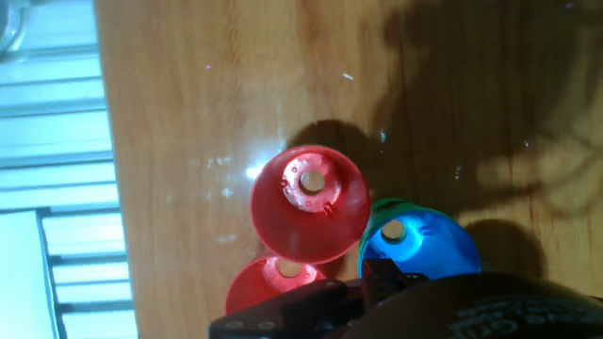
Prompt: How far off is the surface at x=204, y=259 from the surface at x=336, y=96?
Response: 18.4 centimetres

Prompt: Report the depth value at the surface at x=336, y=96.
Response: 36.7 centimetres

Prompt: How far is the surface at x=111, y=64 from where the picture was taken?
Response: 36.3 centimetres

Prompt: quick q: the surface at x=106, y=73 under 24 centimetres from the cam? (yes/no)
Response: no

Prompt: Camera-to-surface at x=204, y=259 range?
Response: 37.7 centimetres

